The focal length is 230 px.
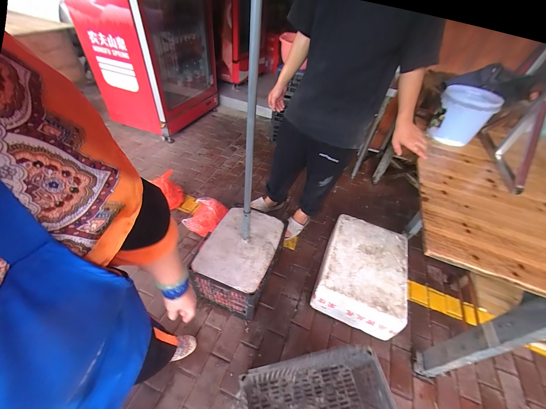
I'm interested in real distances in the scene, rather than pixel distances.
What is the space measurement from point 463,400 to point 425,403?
0.20m

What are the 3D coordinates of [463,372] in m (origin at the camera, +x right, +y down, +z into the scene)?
(0.940, 0.831, 1.158)

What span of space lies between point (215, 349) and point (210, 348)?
0.02m

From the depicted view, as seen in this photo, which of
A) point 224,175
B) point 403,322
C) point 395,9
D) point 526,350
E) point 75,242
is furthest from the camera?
point 224,175

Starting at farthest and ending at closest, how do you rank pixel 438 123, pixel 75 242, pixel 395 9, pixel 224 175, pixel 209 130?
pixel 209 130
pixel 224 175
pixel 438 123
pixel 395 9
pixel 75 242

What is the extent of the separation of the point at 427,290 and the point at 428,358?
47.0cm

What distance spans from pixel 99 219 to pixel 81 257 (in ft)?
0.11

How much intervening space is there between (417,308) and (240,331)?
3.309 feet

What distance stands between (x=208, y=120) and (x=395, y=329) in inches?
102.72

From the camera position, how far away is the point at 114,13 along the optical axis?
163.0 cm

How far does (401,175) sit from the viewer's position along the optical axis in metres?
2.02

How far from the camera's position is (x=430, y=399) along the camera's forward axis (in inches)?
42.02

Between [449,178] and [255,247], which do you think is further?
[255,247]

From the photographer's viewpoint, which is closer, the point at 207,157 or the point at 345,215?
the point at 345,215

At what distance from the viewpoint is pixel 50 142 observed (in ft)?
0.48

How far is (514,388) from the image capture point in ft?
3.71

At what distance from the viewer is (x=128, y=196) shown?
197mm

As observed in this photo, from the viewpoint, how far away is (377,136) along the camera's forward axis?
7.504 feet

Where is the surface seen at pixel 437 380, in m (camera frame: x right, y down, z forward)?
(0.785, 0.842, 1.119)

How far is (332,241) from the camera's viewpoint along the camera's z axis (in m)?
1.31

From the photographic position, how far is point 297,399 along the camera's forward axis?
982 millimetres

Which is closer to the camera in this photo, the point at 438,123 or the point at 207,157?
the point at 438,123

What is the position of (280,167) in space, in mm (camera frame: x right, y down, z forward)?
(47, -221, 1402)
